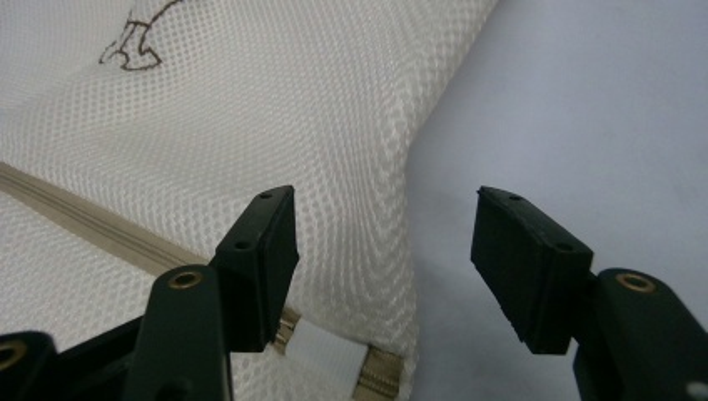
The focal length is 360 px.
Between point [359, 241] and point [116, 281], the object deeper in the scene is point [116, 281].
In camera coordinates, point [616, 137] has a depth of 143 millimetres.
In this image, the depth of point [478, 19] is roughly 152 millimetres.
Going straight from point [116, 281] to point [338, 351] covers 104 millimetres.
Point [338, 351] lies at roughly 101 millimetres from the camera.
